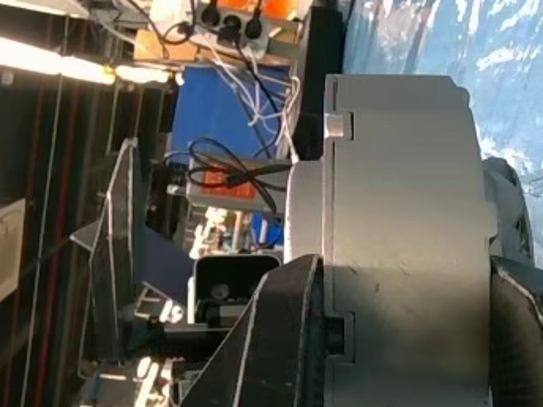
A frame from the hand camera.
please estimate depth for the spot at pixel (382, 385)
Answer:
About 0.091 metres.
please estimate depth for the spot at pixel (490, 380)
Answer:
About 0.089 metres.
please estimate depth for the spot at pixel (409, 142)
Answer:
About 0.101 metres.
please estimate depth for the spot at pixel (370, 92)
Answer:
About 0.117 metres.
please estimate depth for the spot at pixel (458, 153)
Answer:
About 0.098 metres.
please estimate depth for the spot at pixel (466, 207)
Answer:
About 0.091 metres.
